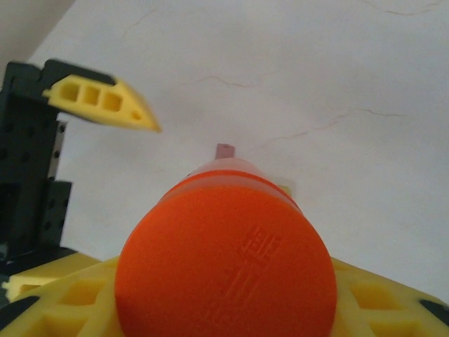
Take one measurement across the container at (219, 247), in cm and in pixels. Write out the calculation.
Physical span ≈ 4.5 cm
Edge pixels: (124, 247), (325, 247)
Apparent span = 325 - 124 = 201 px
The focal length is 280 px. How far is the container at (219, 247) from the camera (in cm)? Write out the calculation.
Depth = focal length × physical span / apparent span = 280 × 4.5 / 201 = 6.3 cm
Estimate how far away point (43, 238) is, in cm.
19.3
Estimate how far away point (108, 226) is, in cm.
44.7
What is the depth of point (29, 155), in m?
0.174
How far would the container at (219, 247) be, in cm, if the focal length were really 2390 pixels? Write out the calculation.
Depth = focal length × physical span / apparent span = 2390 × 4.5 / 201 = 53.5 cm
